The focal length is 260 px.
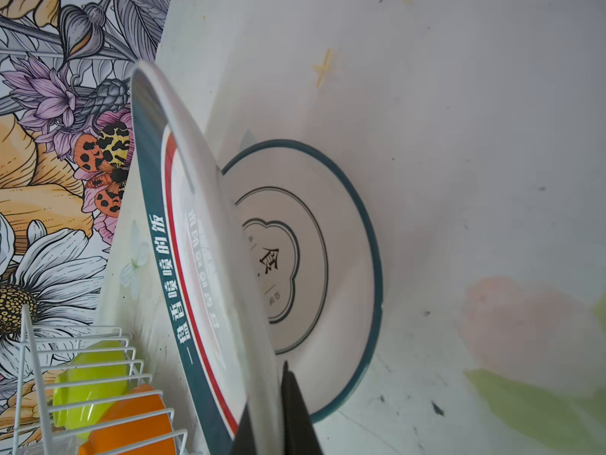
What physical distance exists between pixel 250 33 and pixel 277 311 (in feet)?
0.753

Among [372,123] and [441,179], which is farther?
[372,123]

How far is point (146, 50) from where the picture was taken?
36.7 cm

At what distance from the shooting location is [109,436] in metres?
0.195

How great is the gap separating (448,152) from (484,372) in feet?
0.310

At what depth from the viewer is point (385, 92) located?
15.5 cm

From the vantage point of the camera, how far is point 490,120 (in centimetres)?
12.6

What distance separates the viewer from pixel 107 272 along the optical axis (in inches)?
16.74

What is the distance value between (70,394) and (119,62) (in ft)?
1.339

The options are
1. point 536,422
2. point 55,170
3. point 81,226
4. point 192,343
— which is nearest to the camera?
point 536,422

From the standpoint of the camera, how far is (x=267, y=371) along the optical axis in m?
0.066

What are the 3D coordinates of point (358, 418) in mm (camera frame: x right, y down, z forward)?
(31, 102, 145)

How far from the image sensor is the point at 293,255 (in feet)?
0.583

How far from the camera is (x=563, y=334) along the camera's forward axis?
107 mm

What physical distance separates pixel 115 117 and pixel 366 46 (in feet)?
1.283

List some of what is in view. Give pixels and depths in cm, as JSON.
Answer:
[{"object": "teal-banded plate", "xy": [189, 220], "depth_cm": 16.9}]

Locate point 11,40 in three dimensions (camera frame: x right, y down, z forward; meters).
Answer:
(-0.340, -0.205, 0.270)

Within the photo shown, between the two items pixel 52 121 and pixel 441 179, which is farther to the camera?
pixel 52 121
